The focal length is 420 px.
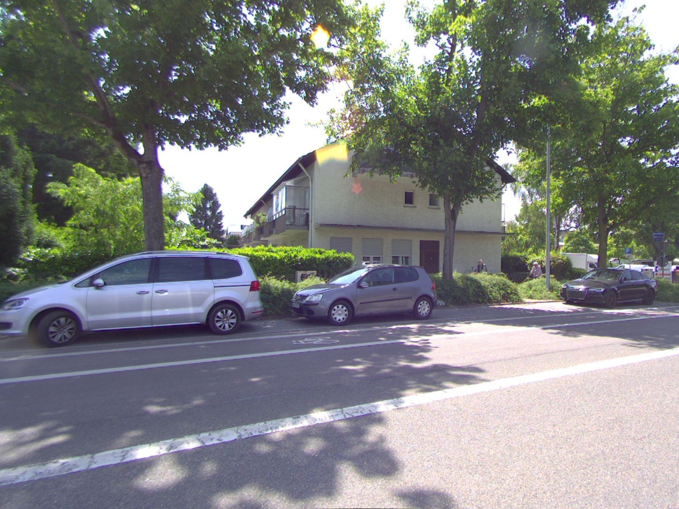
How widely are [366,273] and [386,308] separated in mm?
1551

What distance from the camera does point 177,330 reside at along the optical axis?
30.1ft

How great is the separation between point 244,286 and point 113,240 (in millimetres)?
8848

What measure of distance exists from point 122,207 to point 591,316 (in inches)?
585

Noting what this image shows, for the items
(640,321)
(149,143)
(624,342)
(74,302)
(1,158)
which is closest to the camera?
(624,342)

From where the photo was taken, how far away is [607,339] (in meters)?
7.45

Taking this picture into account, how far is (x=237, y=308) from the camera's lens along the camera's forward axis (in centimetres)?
925

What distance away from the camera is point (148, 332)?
8887mm

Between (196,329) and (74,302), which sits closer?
(74,302)

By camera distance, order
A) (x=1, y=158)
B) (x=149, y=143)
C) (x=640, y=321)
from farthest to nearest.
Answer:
(x=1, y=158) → (x=149, y=143) → (x=640, y=321)

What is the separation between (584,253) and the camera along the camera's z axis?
168 ft

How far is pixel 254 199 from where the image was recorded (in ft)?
127

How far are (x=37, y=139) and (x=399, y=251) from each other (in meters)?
20.7

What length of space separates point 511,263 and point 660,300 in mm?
9541

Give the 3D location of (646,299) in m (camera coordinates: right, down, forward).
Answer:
(12.86, 1.82, 16.65)

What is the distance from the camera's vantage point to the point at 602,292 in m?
15.2

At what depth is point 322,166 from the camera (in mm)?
22132

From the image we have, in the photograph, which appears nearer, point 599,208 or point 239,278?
point 239,278

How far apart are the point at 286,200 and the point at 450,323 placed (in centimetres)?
1842

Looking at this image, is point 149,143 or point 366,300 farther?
point 149,143

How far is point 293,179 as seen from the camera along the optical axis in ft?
79.4

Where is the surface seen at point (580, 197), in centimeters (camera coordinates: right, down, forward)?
(1259, -288, 2104)

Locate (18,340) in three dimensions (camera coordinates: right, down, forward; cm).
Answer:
(-585, 151, 807)
